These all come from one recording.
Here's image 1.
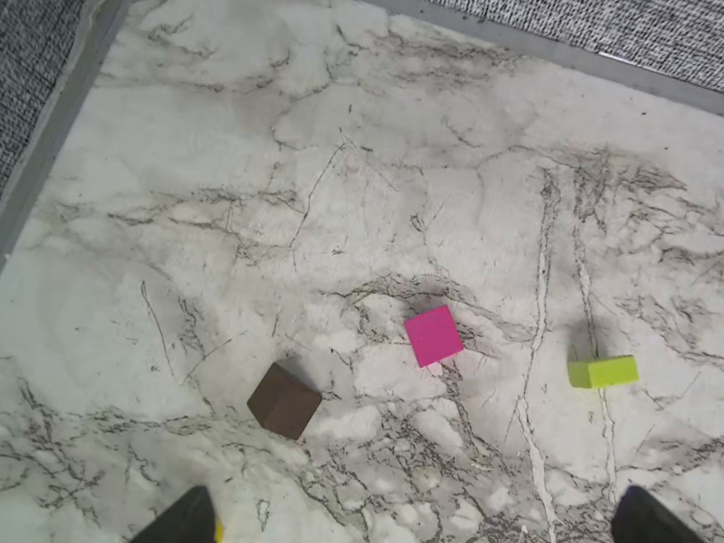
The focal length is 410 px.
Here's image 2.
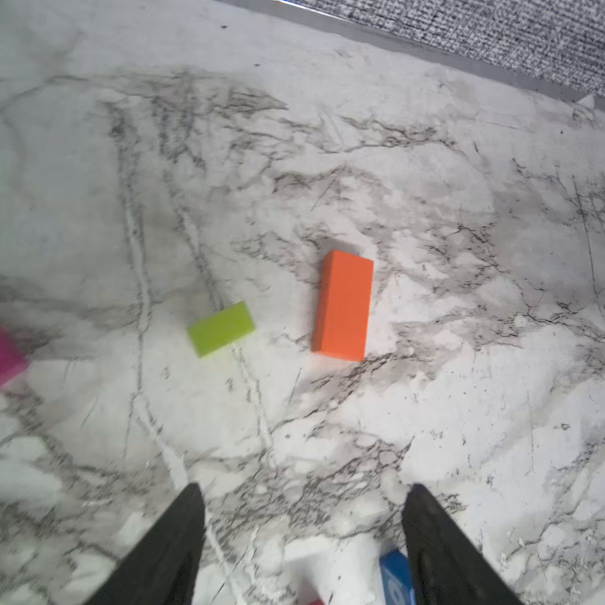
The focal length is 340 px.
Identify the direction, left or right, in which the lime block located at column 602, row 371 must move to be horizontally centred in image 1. left
